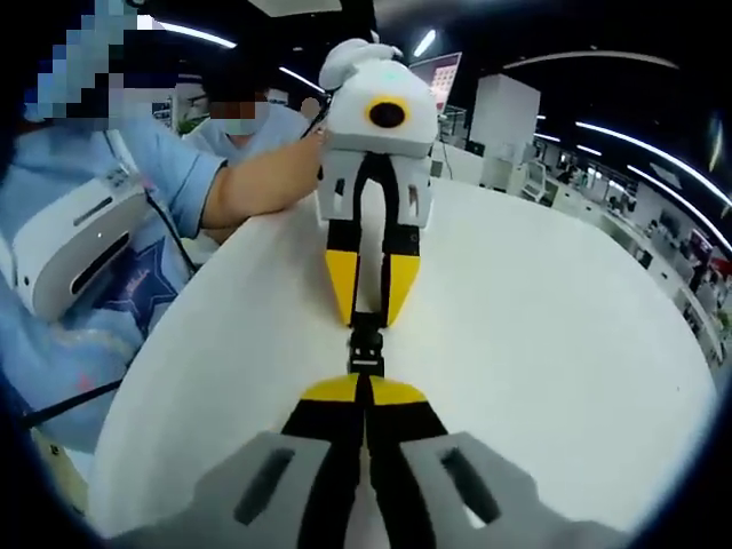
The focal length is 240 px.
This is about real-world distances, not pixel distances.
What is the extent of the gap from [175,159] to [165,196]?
0.05 metres

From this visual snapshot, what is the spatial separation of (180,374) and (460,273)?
260 mm

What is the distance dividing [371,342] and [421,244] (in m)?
0.17

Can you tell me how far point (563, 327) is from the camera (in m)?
0.18

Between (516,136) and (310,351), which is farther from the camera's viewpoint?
(516,136)

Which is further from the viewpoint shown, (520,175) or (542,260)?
(520,175)

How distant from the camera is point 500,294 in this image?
0.21 m

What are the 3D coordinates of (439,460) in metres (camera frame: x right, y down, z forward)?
(0.019, 0.049, 0.047)

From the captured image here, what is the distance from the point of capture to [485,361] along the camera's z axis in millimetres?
148

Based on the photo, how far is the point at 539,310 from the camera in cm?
19.9

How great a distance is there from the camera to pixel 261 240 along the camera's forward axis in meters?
0.25

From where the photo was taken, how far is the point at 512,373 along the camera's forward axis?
0.457ft

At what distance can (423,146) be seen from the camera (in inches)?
5.38

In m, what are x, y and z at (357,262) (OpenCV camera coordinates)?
(-0.005, -0.006, 0.147)

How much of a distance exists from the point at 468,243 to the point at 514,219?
0.765ft

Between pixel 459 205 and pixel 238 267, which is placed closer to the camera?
pixel 238 267

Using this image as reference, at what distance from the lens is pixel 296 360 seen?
0.455 ft

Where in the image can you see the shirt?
[143, 291]
